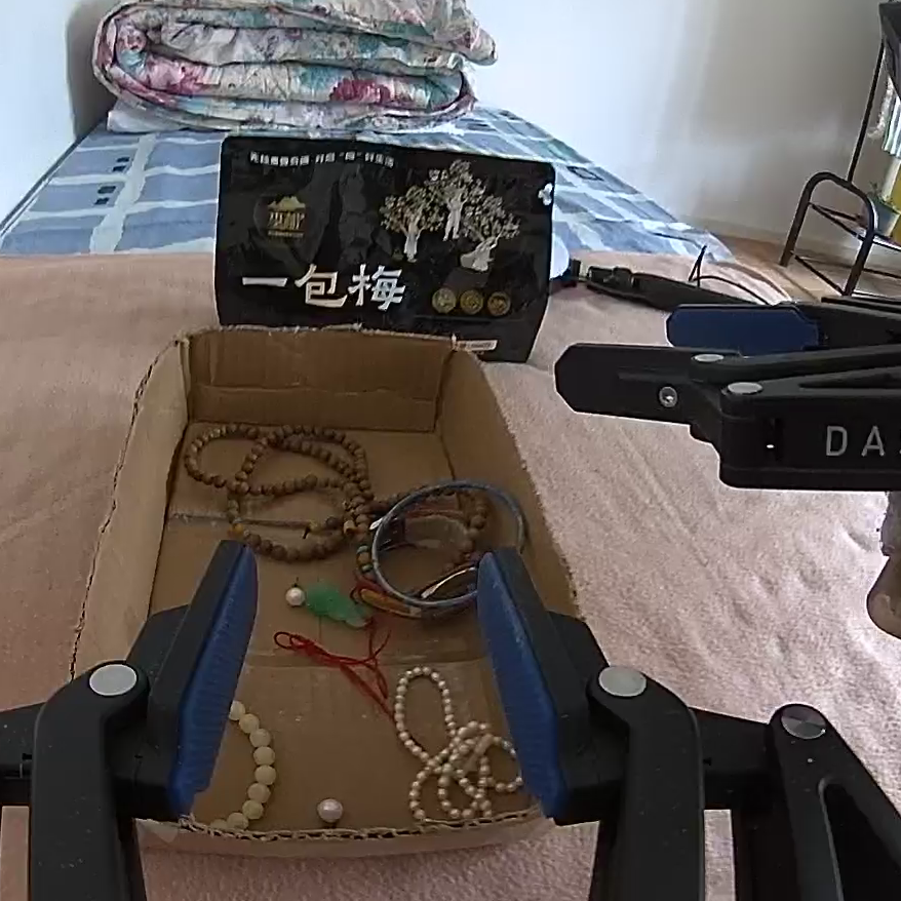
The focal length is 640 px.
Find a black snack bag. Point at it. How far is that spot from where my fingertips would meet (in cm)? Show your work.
Where the fingertips would meet: at (362, 565), depth ≈ 13.1 cm
Black snack bag: at (340, 231), depth ≈ 42.1 cm
Ahead = object depth - fingertip depth = 42.1 - 13.1 = 29.0 cm
Right of the fingertips ≈ -1.5 cm
Down from the fingertips ≈ -14.9 cm
Distance = √(ahead² + right² + down²) = √(29.0² + (-1.5)² + (-14.9)²) = 32.6 cm
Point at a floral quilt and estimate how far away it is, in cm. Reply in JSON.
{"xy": [260, 45], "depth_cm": 100.2}
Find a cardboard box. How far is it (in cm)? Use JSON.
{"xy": [408, 397], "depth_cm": 37.8}
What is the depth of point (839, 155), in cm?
182.9
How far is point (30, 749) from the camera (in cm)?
6.8
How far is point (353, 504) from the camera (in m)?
0.313
